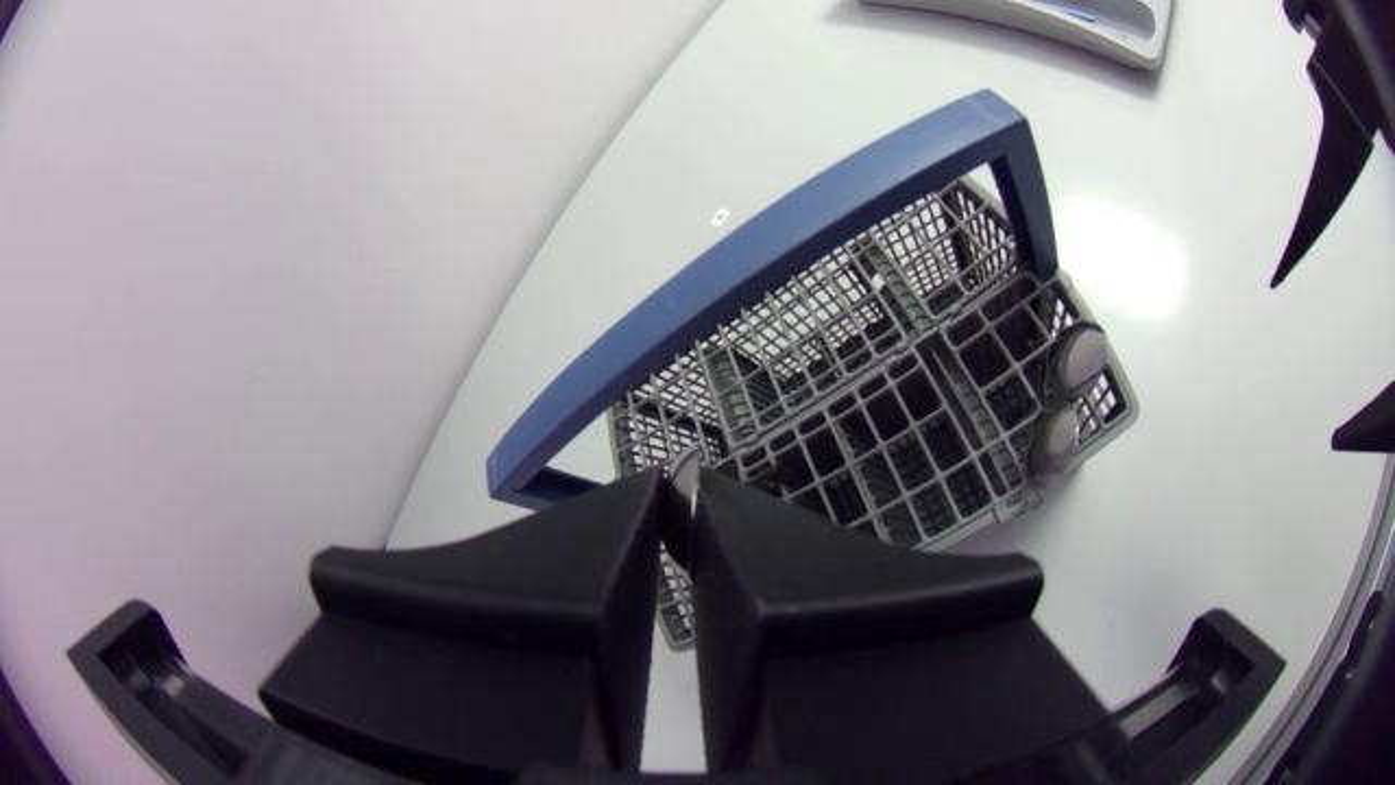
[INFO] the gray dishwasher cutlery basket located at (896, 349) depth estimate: 17.8 cm
